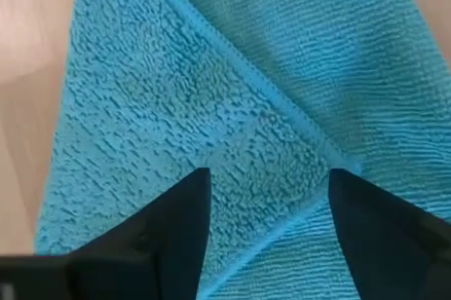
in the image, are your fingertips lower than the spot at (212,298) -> No
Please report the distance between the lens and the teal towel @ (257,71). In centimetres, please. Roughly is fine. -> 12 cm
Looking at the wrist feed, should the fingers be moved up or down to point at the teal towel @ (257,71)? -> Up
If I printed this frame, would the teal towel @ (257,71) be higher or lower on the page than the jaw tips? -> Higher
